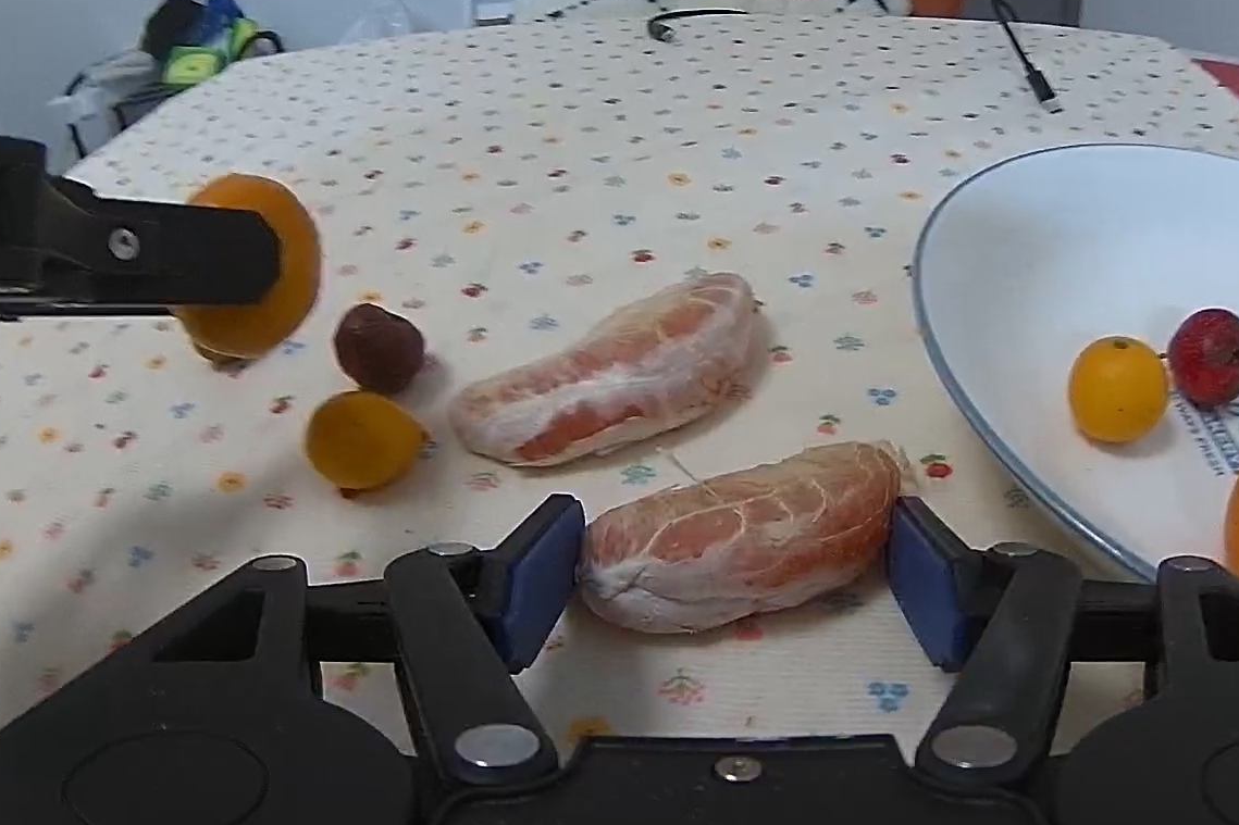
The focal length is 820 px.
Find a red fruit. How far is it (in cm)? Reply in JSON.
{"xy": [1211, 354], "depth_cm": 18.4}
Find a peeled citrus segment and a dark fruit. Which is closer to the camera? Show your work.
Peeled citrus segment: at (743, 553), depth ≈ 12.6 cm
Dark fruit: at (379, 347), depth ≈ 20.1 cm
Compare the depths: 12.6 < 20.1
Closer to the camera: peeled citrus segment
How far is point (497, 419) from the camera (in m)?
0.18
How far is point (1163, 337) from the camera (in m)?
0.22
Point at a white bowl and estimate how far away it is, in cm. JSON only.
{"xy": [1020, 211], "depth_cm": 23.0}
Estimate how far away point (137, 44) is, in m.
1.63
